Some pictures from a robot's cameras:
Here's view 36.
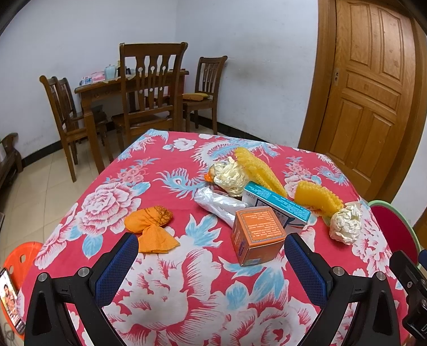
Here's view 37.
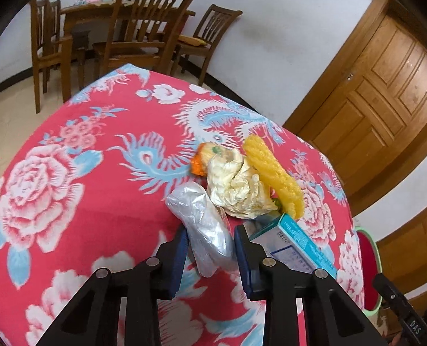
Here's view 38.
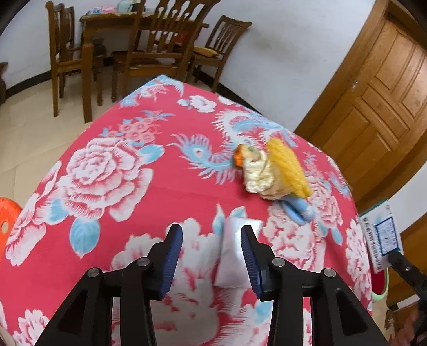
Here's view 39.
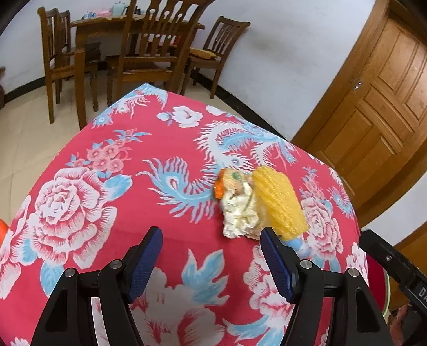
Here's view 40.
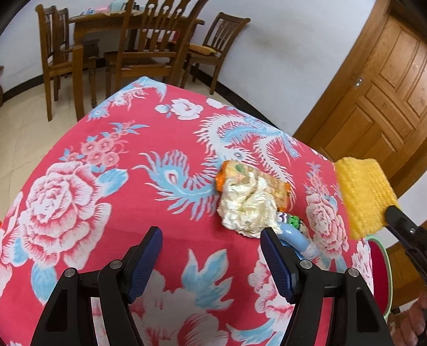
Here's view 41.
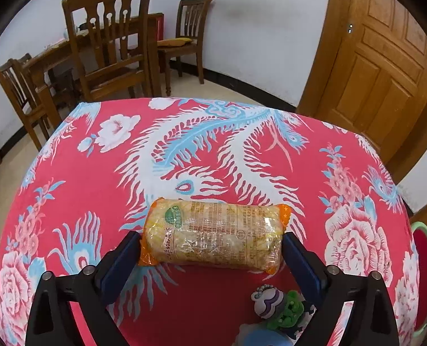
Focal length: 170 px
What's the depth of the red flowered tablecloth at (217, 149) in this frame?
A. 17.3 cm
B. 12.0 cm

A

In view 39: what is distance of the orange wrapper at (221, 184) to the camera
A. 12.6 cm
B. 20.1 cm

B

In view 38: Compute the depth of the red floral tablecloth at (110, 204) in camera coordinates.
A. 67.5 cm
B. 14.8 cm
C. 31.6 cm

B

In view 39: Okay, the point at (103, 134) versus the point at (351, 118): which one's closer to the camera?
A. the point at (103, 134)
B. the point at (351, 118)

A

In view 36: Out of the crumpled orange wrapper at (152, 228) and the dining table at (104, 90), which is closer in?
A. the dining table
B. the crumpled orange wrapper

B

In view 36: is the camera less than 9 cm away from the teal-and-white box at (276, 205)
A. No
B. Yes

A

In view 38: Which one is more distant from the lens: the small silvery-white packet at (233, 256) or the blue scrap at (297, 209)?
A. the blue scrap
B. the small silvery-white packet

A

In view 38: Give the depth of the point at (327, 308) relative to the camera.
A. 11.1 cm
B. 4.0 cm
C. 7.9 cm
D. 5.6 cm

B

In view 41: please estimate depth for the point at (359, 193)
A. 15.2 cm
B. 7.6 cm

A

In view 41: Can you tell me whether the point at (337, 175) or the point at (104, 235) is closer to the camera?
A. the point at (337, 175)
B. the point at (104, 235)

B

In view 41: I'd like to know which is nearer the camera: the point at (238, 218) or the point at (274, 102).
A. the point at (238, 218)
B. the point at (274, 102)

A

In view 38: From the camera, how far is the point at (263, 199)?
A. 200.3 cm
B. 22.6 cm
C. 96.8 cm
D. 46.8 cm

B

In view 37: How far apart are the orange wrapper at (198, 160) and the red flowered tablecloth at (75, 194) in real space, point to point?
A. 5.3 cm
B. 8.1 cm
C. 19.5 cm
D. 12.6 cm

D

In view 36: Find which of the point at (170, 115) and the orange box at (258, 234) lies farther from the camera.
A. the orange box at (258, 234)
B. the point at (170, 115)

B

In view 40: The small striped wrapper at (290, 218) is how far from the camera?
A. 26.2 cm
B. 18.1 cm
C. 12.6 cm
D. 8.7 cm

B

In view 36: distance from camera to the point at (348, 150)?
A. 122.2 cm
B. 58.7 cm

A

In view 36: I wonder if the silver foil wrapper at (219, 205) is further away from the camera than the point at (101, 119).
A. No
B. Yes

A

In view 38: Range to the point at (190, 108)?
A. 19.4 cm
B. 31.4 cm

B

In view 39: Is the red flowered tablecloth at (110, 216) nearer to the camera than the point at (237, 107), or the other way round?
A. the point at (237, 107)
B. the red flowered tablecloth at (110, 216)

B

